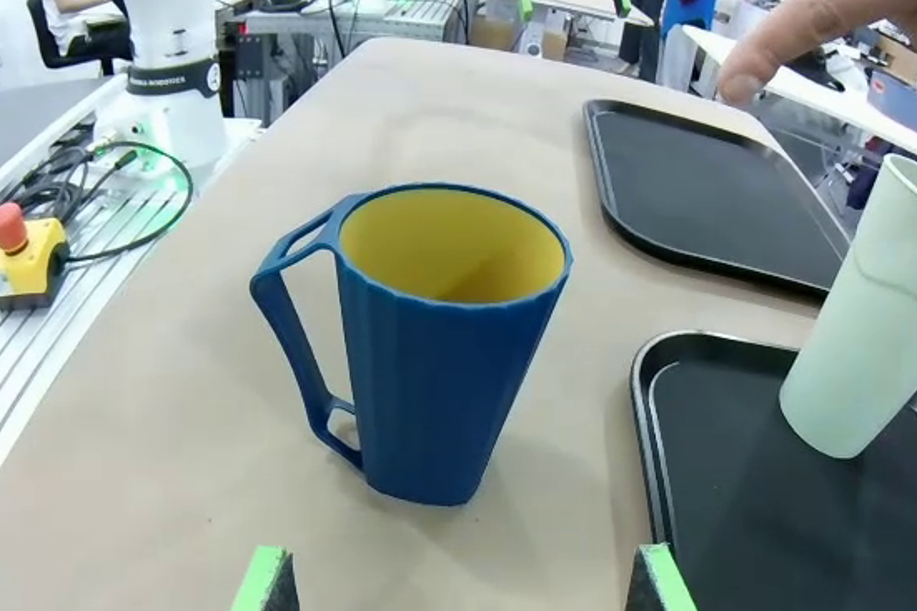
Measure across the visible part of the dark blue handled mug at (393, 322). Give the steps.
True span ≈ 10.0 cm
Endpoints: (261, 266), (523, 378)
Span in the image = √((523 − 261)² + (378 − 266)²) = 285 px
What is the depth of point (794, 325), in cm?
40.1
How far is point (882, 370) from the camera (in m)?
0.26
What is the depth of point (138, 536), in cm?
22.0
